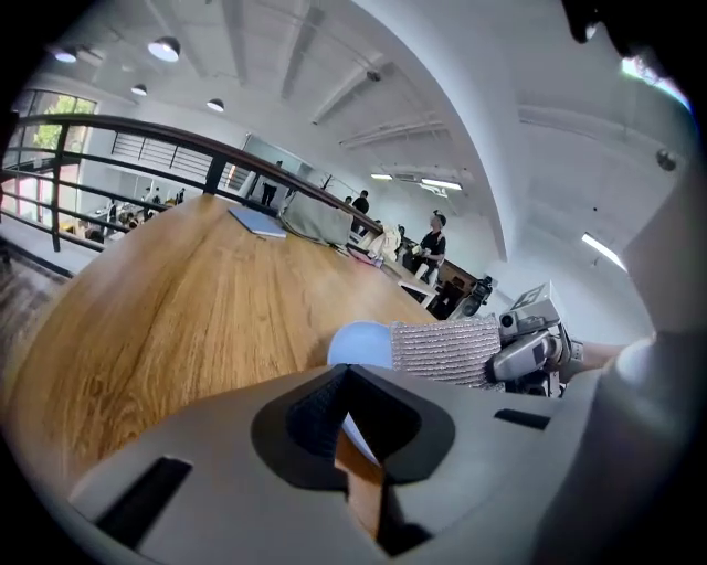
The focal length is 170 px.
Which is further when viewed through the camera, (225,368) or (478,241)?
(478,241)

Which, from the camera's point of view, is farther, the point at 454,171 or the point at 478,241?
the point at 478,241

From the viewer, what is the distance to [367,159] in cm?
463.5

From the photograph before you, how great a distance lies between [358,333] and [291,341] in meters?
0.11

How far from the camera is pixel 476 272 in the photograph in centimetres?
351.6

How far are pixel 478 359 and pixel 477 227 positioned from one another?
4936mm

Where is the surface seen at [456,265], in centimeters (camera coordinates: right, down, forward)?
(277.3, -44.3, 391.8)

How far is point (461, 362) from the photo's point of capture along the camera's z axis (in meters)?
0.13

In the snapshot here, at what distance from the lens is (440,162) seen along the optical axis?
2.99 metres

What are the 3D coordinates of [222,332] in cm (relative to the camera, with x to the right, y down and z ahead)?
(-14.5, 5.7, 15.7)

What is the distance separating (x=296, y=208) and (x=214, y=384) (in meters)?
0.67

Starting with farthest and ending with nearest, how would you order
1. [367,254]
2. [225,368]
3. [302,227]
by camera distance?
[367,254]
[302,227]
[225,368]

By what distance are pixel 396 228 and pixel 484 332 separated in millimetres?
1176

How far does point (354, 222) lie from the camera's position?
3.564ft

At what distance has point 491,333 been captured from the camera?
13.3 centimetres

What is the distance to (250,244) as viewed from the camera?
1.234 feet

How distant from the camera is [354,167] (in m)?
4.80

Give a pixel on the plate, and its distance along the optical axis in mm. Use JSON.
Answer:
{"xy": [361, 344], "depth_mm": 260}
